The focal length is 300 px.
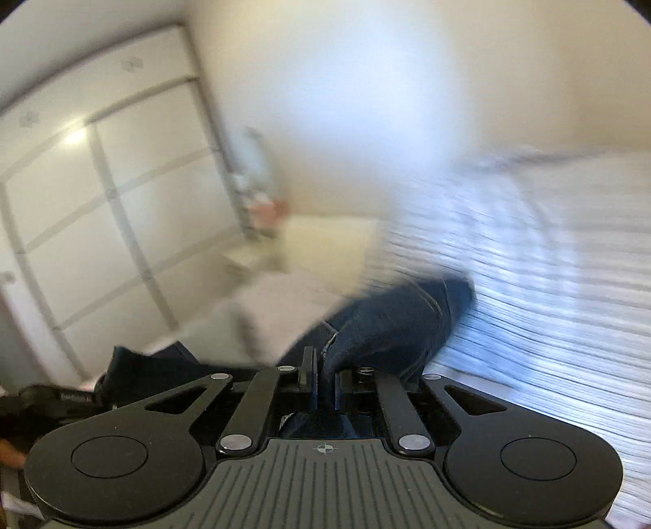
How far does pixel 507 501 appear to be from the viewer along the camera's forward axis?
1.37 inches

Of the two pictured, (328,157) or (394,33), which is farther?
(328,157)

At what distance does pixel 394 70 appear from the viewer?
23.16 inches

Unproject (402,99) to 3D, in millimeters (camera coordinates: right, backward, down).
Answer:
(199, -622, -456)

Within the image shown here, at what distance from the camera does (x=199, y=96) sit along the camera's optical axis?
1.680 meters

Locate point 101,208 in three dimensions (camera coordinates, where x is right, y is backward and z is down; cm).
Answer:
(-147.4, -157.1, -50.8)

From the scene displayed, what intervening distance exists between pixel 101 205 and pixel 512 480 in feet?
7.289

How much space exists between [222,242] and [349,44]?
1.612 m

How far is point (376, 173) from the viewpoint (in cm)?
82.4

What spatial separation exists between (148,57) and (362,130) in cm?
184.0

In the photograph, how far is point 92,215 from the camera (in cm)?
154.9

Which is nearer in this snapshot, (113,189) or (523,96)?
(523,96)

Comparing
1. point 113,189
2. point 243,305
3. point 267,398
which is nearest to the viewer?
point 267,398

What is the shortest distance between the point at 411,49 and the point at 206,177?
1687mm

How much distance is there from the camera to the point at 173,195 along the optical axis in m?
1.788

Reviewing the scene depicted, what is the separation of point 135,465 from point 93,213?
2.180 metres

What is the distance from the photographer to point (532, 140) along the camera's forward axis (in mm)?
356

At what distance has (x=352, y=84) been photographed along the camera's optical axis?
28.30 inches

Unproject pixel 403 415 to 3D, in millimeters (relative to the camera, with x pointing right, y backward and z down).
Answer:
(20, -68, 33)

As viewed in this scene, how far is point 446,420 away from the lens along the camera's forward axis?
0.216ft

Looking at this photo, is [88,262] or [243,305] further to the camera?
[88,262]

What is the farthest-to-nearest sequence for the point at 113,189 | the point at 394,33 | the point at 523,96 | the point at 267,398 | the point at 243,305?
the point at 113,189, the point at 243,305, the point at 394,33, the point at 523,96, the point at 267,398

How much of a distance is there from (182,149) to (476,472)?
217.3cm
